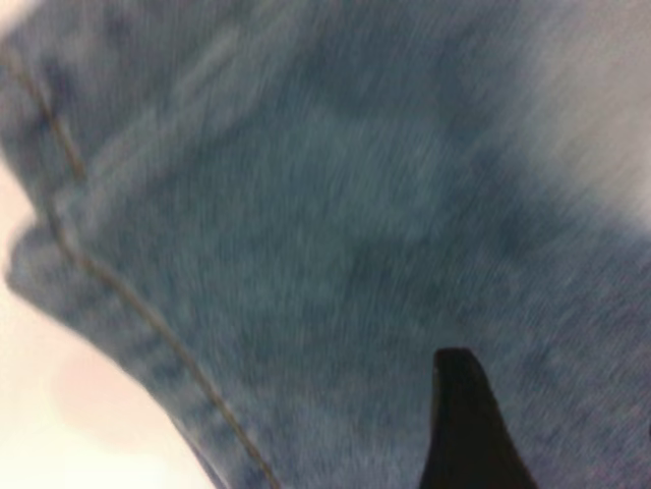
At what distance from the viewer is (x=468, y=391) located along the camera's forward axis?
106 millimetres

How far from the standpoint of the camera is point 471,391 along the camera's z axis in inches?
4.17

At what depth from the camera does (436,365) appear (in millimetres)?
122

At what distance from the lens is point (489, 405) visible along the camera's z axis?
0.336 feet
